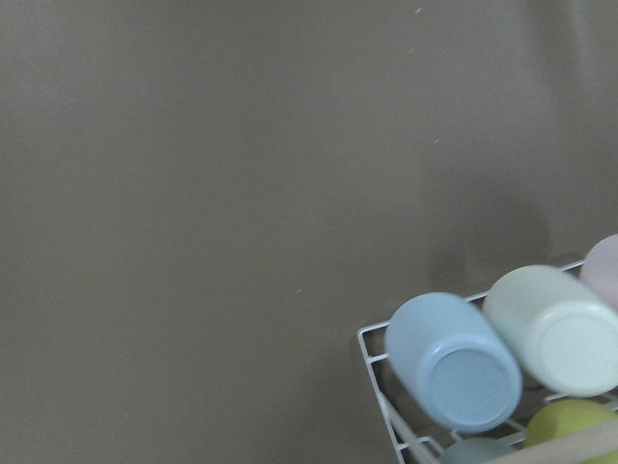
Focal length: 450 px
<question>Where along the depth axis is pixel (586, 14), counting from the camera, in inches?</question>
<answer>16.9 inches</answer>
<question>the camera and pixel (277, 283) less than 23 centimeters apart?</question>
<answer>nope</answer>
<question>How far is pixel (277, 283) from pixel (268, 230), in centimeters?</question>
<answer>4.9 centimeters</answer>
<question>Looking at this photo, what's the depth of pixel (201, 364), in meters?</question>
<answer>0.397 meters</answer>
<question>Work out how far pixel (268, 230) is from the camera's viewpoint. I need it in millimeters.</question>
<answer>407 millimeters</answer>
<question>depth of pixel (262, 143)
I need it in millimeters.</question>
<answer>412 millimeters</answer>
